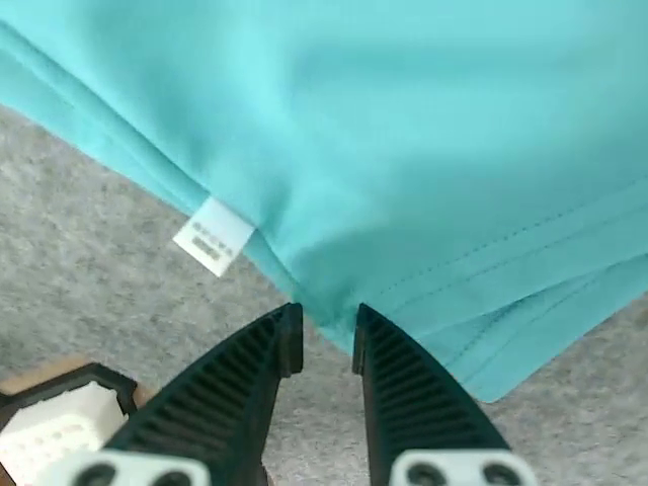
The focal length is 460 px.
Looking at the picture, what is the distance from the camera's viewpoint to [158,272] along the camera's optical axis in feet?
0.462

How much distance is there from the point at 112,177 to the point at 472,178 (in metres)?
0.095

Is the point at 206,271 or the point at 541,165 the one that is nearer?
the point at 541,165

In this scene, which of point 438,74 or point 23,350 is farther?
point 23,350

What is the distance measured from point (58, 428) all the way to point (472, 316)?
5.97 inches

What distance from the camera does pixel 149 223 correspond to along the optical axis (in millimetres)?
131

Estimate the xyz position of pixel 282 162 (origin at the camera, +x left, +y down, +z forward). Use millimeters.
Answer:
(13, -21, 116)

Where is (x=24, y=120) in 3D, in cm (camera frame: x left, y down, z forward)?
(8.0, -3.2, 11.9)

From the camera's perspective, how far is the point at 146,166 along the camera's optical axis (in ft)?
0.393

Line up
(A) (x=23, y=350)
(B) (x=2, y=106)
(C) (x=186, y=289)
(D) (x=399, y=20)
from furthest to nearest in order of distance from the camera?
(A) (x=23, y=350), (C) (x=186, y=289), (B) (x=2, y=106), (D) (x=399, y=20)

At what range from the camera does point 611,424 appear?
0.153 metres

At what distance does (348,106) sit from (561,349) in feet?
0.307

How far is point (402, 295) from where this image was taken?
0.438ft

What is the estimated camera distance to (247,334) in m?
0.113

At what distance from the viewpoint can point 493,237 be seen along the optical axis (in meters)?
0.121

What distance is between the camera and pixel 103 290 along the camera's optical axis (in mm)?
147

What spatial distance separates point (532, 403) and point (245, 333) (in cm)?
10.0
